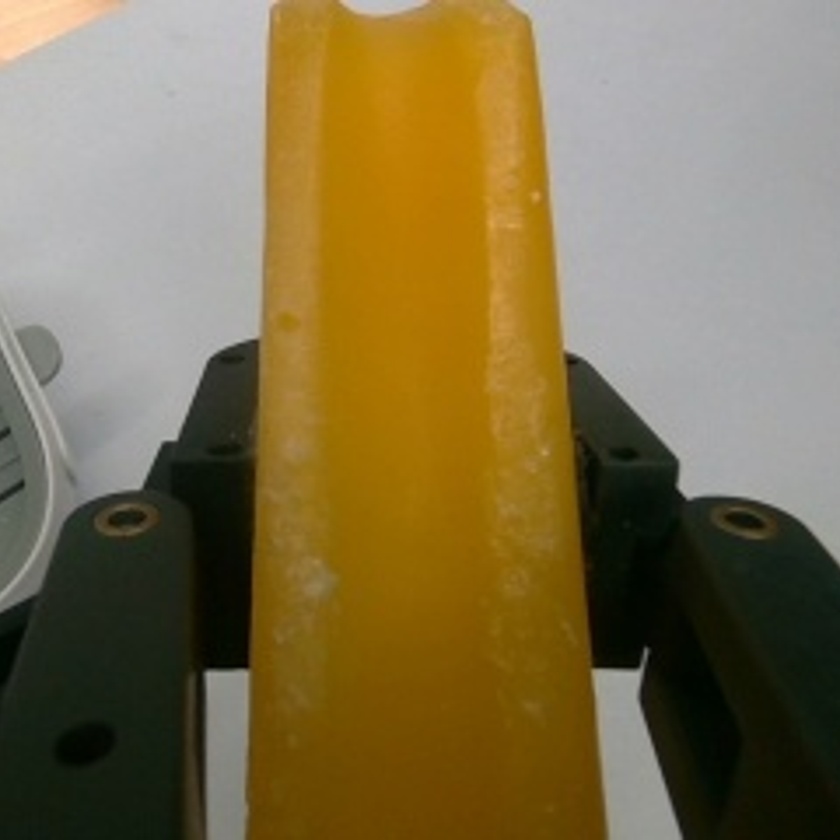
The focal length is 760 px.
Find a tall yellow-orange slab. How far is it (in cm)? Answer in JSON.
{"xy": [421, 701], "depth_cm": 6.9}
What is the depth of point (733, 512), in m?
0.077
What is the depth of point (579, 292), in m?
0.285
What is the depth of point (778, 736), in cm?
5.5
